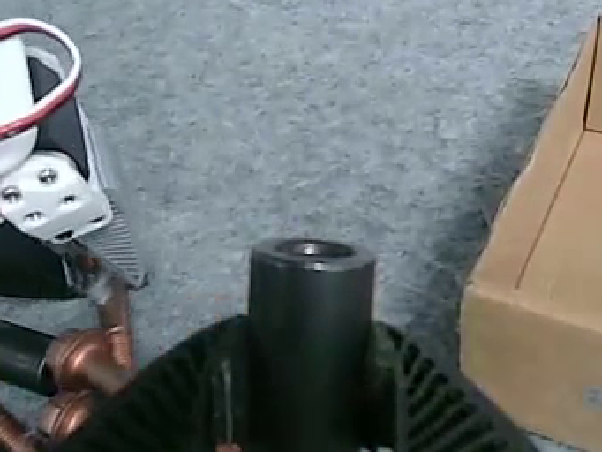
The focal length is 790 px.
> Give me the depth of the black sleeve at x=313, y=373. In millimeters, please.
120 mm
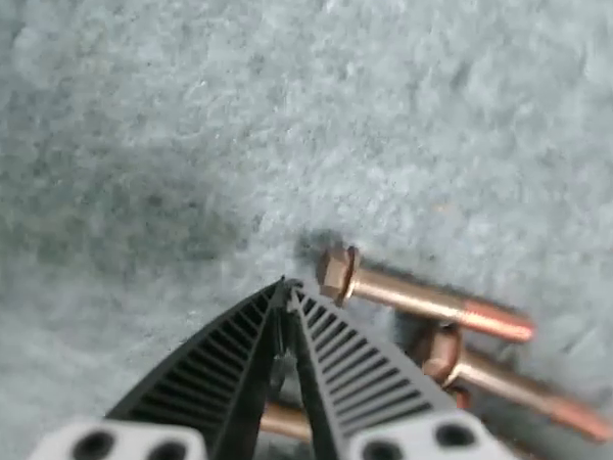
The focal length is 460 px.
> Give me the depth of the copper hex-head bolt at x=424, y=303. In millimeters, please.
152 mm
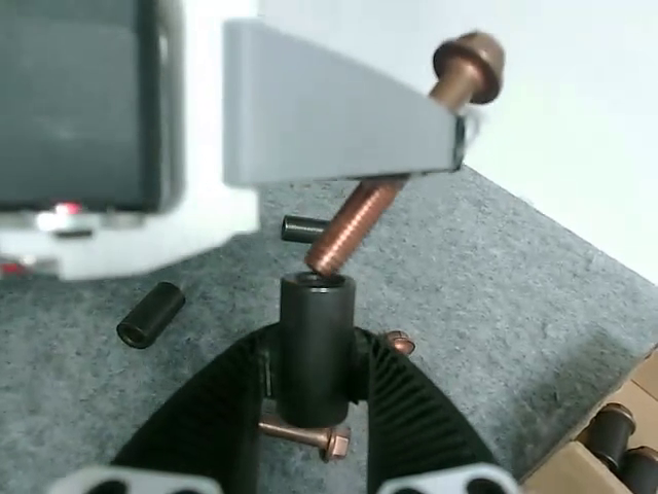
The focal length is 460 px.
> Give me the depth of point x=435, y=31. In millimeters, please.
494 mm
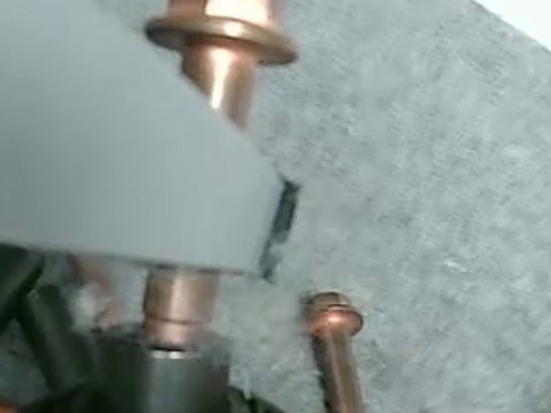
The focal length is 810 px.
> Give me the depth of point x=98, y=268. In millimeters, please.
246 mm
